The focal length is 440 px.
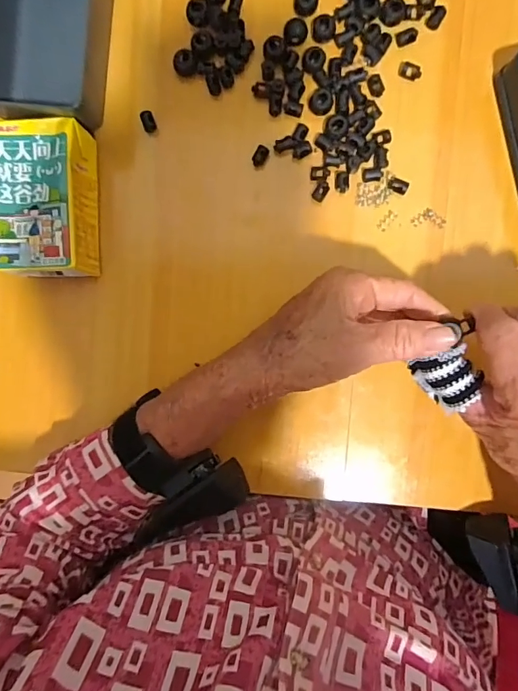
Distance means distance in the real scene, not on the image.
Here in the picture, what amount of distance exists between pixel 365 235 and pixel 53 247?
0.230 metres

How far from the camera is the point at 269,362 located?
0.831 feet

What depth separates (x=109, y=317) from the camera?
0.350 metres

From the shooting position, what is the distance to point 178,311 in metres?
0.349

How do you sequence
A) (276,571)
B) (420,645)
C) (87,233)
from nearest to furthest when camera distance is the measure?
1. (420,645)
2. (276,571)
3. (87,233)

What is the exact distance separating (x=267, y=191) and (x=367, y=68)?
11.5cm

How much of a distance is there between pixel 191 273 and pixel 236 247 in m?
0.040

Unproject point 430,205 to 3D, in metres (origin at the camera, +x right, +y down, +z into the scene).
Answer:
(0.130, -0.106, 0.340)

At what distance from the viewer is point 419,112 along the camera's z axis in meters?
0.338

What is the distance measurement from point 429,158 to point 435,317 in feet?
0.467

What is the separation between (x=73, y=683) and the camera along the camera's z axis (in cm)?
20.5

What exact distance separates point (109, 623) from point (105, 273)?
243 millimetres

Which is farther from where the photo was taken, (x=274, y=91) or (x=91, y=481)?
(x=274, y=91)

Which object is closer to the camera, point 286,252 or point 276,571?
point 276,571

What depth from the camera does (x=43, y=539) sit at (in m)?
0.279

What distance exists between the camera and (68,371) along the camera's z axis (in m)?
0.356

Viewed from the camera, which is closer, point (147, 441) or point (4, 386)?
point (147, 441)

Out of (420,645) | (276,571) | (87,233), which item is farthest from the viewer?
(87,233)

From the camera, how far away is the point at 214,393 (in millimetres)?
263

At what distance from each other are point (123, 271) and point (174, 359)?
81 millimetres

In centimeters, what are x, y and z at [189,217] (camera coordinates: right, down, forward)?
(-5.5, -10.0, 34.6)

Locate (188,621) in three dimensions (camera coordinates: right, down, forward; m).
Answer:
(-0.040, 0.158, 0.246)

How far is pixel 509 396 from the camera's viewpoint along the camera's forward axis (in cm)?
23.2
